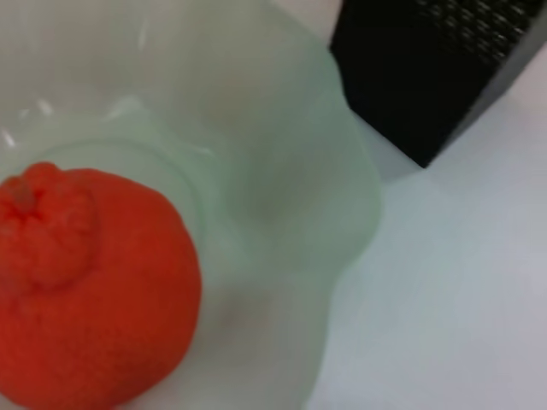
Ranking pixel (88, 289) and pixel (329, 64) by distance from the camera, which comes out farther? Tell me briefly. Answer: As for pixel (88, 289) and pixel (329, 64), the farther away is pixel (329, 64).
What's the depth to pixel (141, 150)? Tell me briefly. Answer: Measured from the camera, pixel (141, 150) is 23.9 cm away.
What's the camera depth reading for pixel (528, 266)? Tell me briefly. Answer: Along the camera's viewing axis, pixel (528, 266) is 22.9 cm out.
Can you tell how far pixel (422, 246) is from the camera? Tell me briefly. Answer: Seen from the camera, pixel (422, 246) lies at a depth of 23.0 cm.
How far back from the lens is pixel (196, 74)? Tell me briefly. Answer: Looking through the camera, pixel (196, 74) is about 23.8 cm away.
